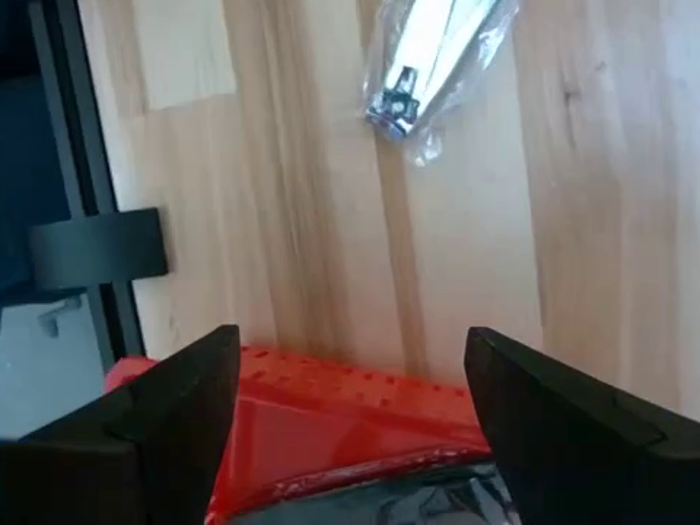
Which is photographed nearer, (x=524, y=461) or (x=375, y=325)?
(x=524, y=461)

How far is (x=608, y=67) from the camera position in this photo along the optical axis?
0.444 feet

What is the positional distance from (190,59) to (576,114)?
12.0cm

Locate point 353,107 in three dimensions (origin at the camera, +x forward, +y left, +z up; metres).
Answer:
(0.148, -0.001, 0.048)

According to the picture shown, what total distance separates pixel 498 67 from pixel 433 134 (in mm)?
25

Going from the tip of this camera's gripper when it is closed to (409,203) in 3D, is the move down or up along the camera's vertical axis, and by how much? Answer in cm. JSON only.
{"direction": "up", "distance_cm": 3.7}

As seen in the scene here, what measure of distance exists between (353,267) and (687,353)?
0.325 ft

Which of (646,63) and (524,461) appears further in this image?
(646,63)

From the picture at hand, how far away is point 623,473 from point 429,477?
0.265 ft

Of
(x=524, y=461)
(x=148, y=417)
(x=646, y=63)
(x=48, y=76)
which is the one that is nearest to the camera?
(x=148, y=417)

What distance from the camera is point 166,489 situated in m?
0.07

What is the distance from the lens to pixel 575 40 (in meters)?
0.14

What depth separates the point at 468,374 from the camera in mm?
108

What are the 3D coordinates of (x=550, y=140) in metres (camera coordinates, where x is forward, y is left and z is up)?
(0.140, -0.057, 0.035)

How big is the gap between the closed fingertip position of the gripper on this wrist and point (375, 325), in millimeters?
48

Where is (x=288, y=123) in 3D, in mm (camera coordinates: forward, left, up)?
(152, 20, 45)

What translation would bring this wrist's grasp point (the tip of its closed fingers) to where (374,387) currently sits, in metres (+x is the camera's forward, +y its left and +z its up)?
(0.036, -0.006, -0.019)

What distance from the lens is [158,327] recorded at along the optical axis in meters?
0.17

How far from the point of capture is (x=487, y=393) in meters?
0.10

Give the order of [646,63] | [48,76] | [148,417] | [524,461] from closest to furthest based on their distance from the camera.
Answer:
[148,417], [524,461], [646,63], [48,76]

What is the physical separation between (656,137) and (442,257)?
6.5 centimetres

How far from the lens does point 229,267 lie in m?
0.16

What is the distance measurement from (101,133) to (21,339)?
924mm

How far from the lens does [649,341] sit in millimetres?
144

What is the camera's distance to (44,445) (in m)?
0.04

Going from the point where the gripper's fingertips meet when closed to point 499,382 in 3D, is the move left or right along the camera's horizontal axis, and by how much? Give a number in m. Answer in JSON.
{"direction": "right", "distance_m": 0.027}

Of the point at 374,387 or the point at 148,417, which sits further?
the point at 374,387
